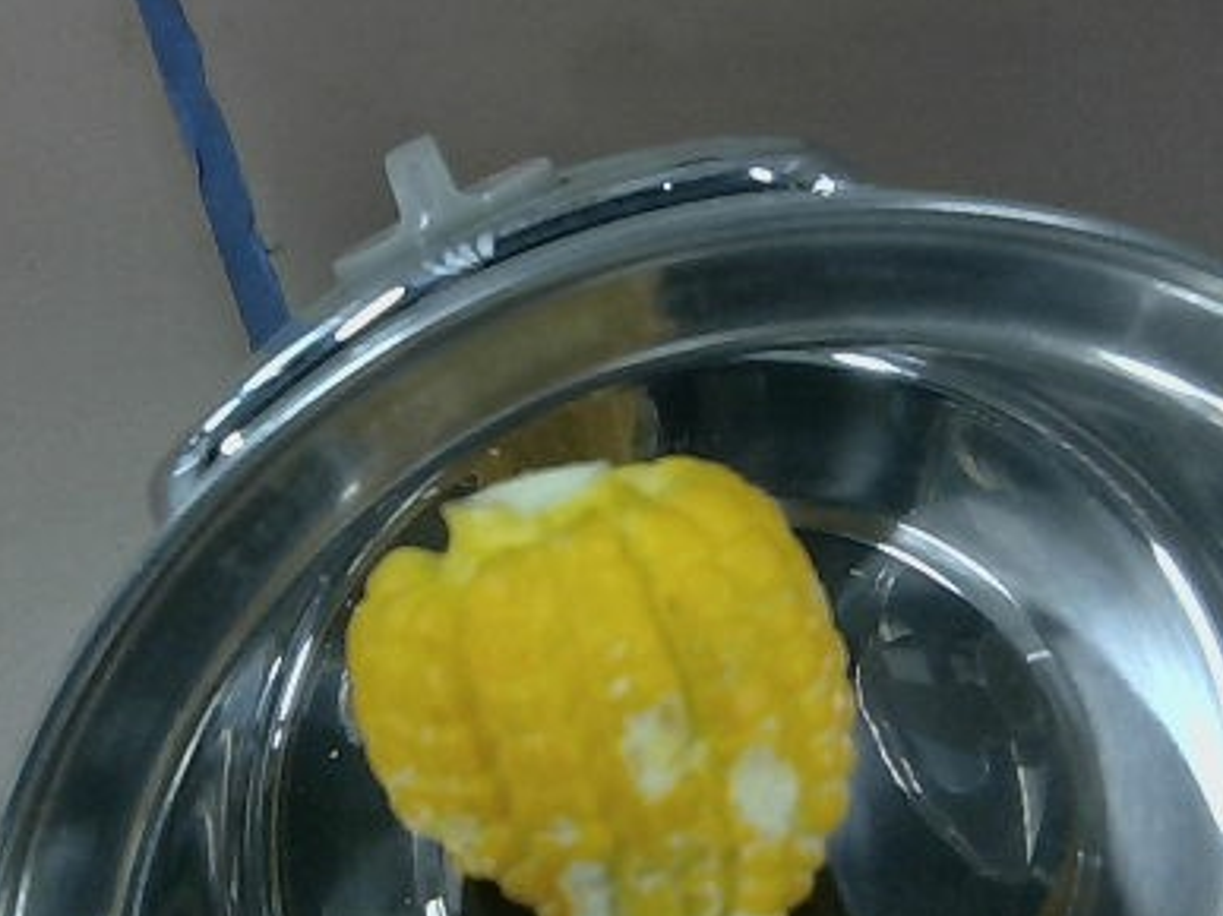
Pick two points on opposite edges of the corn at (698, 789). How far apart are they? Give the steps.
Physical size ≈ 3.8 cm
Endpoints: (496, 880), (851, 722)
Size in the image = √((851 − 496)² + (880 − 722)²) = 389 px
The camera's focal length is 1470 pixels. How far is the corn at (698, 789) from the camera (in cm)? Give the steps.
Depth = focal length × physical size / size in the image = 1470 × 3.8 / 389 = 14.4 cm
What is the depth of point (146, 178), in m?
0.315
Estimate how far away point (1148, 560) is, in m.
0.264
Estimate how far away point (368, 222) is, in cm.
31.6
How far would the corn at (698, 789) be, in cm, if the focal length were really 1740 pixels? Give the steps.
Depth = focal length × physical size / size in the image = 1740 × 3.8 / 389 = 17.0 cm
